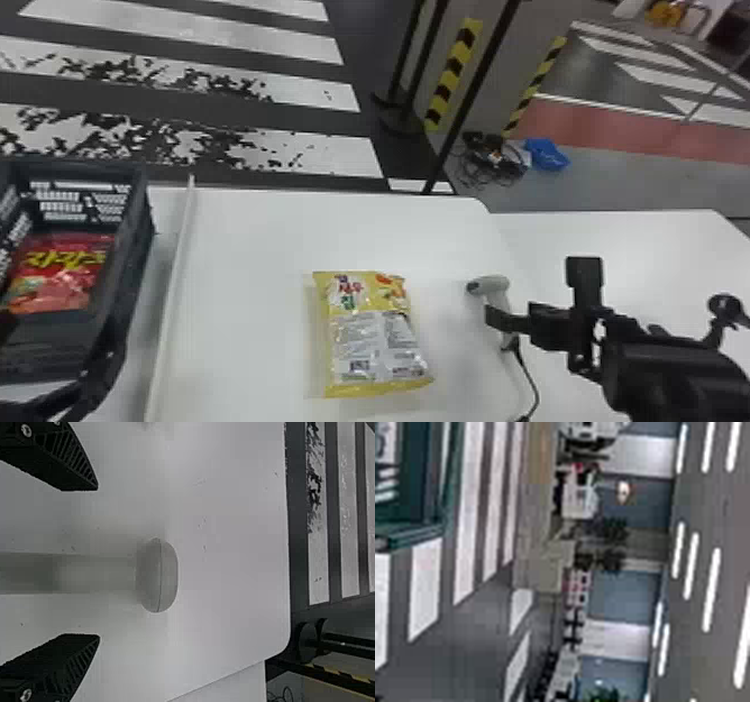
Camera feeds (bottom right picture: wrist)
Of the spot at pixel [530, 541] and the spot at pixel [651, 676], the camera is farther from the spot at pixel [651, 676].
The distance from the camera to the spot at pixel [664, 639] is thirty-six feet.
From the lens, the spot at pixel [400, 697] is about ten feet away.
The spot at pixel [651, 676] lies at a distance from the spot at pixel [664, 639] of about three feet.
The spot at pixel [384, 557] sits nine feet from the camera.
Seen from the camera, the spot at pixel [727, 574] lies at a depth of twenty-six feet.
The depth of the spot at pixel [638, 697] is thirty-eight feet.
